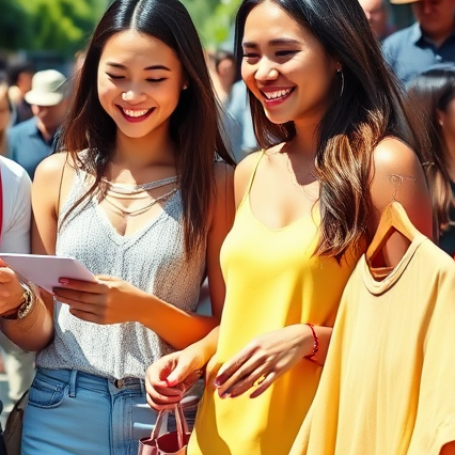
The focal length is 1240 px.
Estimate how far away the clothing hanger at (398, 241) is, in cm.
259.0
